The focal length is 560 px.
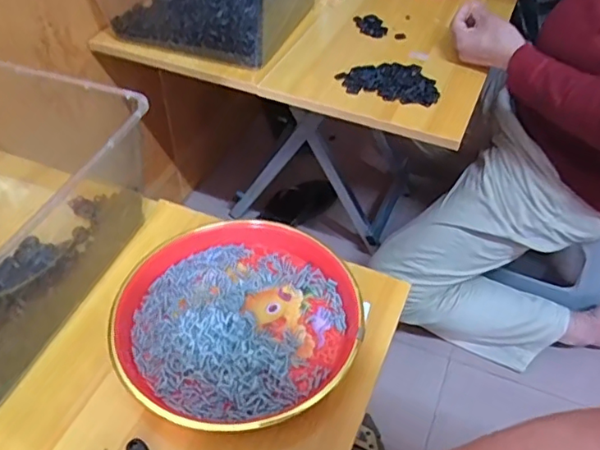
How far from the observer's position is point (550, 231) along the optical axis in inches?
32.33

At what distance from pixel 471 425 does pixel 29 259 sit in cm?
73.8

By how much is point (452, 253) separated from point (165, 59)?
522 mm

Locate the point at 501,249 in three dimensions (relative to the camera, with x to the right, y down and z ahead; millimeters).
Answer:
(317, 38, 863)

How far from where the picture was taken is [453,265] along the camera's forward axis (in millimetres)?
895

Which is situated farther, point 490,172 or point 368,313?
point 490,172

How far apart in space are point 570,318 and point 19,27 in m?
0.932

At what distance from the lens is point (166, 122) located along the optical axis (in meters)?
1.046

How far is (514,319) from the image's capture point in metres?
0.938

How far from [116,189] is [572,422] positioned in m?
0.477

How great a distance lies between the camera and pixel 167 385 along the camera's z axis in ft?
1.555

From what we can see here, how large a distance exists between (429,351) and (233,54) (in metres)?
0.620

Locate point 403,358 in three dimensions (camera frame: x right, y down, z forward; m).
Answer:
(0.187, 0.240, 0.997)

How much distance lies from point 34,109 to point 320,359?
536 millimetres

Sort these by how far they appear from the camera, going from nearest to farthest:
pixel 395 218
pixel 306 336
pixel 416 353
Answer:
1. pixel 306 336
2. pixel 416 353
3. pixel 395 218

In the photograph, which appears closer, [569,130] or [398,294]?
[398,294]

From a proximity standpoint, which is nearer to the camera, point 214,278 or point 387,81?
point 214,278

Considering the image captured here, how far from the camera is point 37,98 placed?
2.504 ft

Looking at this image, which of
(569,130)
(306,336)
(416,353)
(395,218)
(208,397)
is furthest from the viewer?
(395,218)

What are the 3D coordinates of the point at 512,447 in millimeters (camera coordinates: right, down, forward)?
(140, 147, 362)

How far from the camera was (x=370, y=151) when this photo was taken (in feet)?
4.281

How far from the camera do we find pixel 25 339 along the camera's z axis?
0.455 meters

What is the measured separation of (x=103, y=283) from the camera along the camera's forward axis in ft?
1.845
